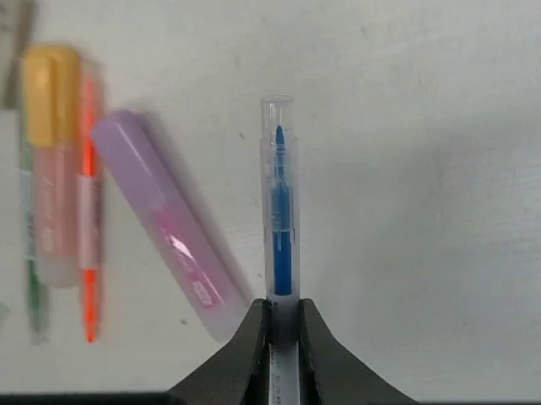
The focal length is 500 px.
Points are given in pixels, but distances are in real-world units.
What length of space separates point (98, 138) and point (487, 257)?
0.587 ft

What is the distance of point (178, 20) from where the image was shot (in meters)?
0.224

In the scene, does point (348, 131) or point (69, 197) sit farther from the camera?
point (69, 197)

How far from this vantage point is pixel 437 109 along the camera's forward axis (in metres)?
0.201

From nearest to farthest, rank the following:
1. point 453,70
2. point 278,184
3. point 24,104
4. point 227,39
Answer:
point 278,184 < point 453,70 < point 227,39 < point 24,104

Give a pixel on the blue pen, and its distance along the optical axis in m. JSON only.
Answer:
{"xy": [280, 205], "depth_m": 0.124}

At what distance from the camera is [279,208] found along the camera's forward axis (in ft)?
0.407

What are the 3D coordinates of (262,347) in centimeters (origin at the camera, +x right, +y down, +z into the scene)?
(-0.2, 3.2, 10.5)

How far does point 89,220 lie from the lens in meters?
0.249

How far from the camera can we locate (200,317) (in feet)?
0.781

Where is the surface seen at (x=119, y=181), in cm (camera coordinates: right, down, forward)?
(-6.8, -0.9, 22.9)

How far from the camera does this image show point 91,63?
0.782 ft

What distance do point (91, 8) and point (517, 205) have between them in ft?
0.677

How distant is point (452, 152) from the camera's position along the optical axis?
0.202 metres

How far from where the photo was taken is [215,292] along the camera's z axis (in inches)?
9.07

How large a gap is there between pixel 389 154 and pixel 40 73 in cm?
15.9

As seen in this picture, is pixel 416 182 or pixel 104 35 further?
pixel 104 35

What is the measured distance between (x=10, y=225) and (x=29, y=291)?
0.125ft
